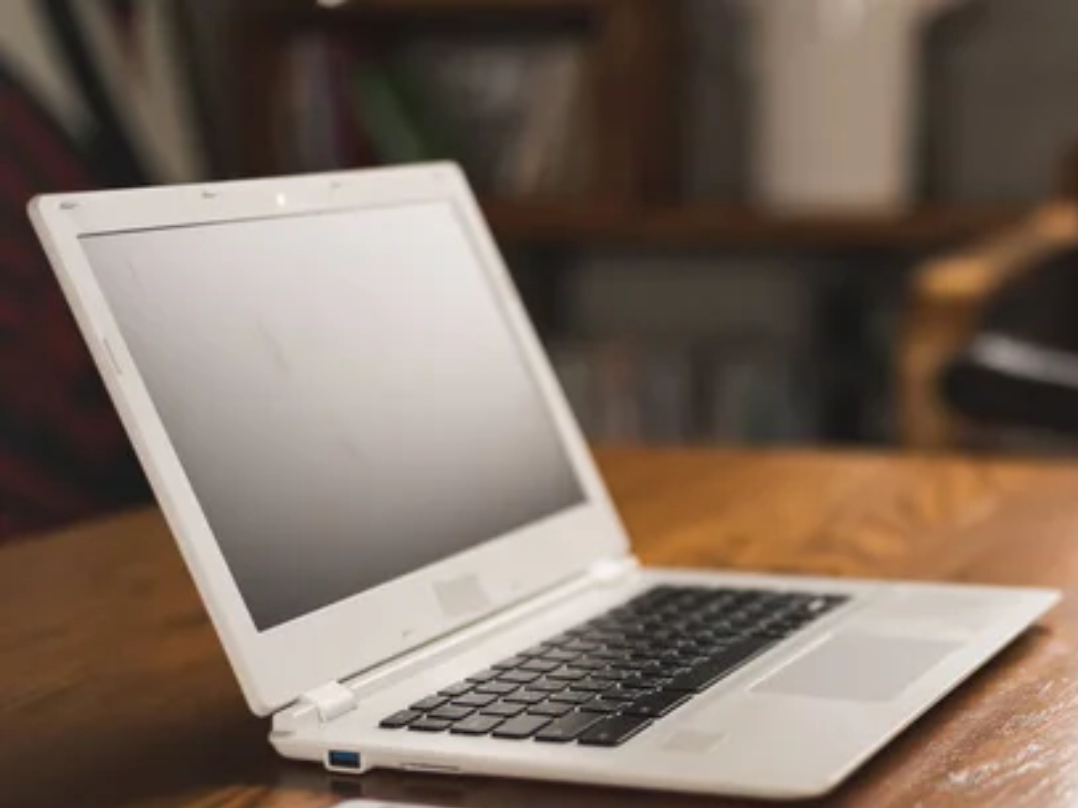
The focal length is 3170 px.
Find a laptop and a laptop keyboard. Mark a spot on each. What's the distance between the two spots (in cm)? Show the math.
Laptop: at (459, 507), depth ≈ 114.7 cm
Laptop keyboard: at (615, 666), depth ≈ 106.5 cm
Difference in the image plane ≈ 8.2 cm
Depth difference = 114.7 - 106.5 = 8.2 cm
Distance = √(difference in the image plane² + depth difference²) = √(8.2² + 8.2²) = 11.6 cm
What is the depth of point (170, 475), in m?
1.013
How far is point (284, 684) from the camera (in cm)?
101.9
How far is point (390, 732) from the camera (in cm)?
100.0
